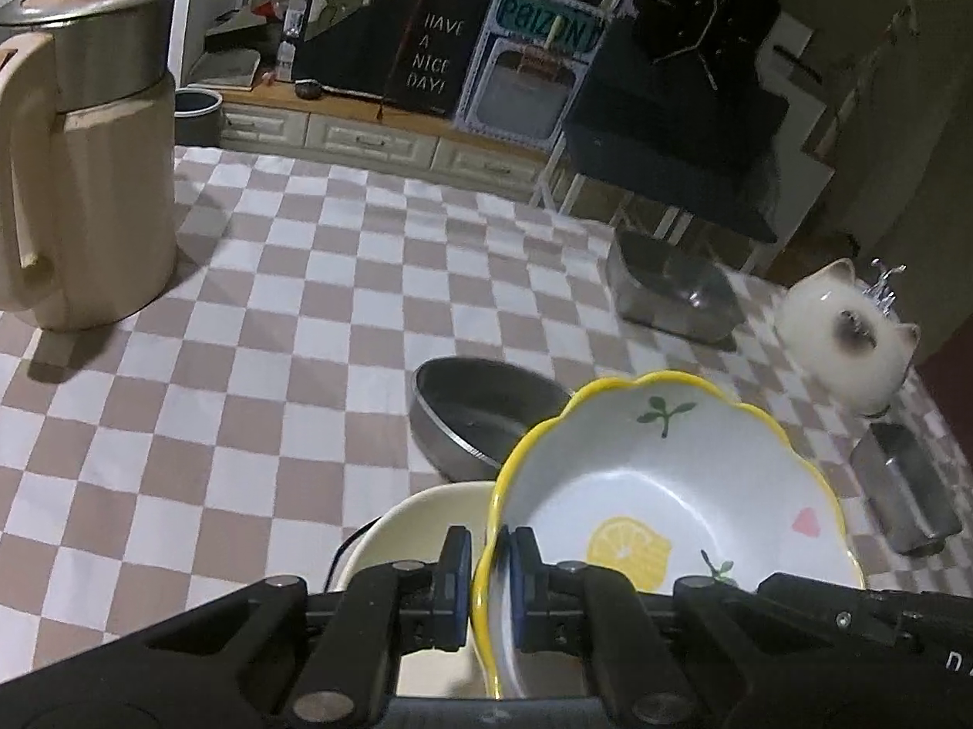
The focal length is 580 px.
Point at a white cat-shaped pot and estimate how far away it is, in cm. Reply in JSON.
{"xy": [840, 328], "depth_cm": 53.7}
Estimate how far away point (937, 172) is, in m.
2.126
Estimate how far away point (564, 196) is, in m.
1.908
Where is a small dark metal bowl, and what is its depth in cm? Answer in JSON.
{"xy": [471, 412], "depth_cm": 37.1}
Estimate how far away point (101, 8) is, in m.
0.194
